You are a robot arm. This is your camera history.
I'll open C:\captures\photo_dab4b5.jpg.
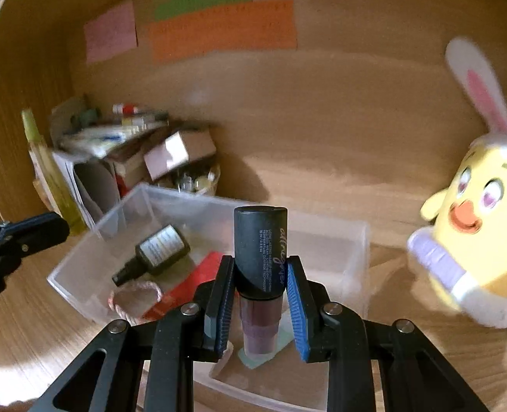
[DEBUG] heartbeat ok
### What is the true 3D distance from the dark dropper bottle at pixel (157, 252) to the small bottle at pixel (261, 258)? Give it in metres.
0.170 m

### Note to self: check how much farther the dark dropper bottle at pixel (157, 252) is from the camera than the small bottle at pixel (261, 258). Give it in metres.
0.130 m

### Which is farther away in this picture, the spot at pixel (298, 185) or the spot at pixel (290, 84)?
The spot at pixel (298, 185)

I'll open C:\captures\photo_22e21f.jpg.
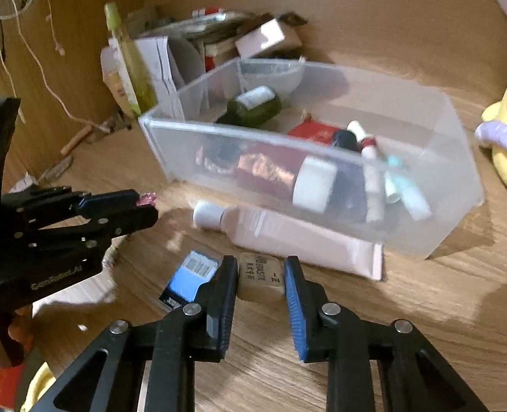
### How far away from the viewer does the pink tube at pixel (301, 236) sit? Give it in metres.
0.167 m

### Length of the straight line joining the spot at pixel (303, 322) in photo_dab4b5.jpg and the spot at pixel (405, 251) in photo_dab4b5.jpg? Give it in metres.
0.249 m

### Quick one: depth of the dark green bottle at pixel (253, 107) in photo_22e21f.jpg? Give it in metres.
0.244 m

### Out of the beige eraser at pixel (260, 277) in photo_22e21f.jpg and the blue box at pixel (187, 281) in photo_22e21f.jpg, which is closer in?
The beige eraser

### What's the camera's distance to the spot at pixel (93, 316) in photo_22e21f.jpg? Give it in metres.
0.150 m

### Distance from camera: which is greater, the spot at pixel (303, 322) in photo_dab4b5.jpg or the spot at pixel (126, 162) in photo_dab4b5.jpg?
The spot at pixel (126, 162) in photo_dab4b5.jpg

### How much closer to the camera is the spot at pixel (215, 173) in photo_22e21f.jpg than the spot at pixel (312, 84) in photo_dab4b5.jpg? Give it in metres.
0.042 m

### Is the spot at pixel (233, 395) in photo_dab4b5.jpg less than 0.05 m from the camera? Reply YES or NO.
NO

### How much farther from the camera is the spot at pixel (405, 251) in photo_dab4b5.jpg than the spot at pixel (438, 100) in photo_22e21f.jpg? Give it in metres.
0.081 m

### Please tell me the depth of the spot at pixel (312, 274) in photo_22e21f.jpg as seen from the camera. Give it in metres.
0.156 m

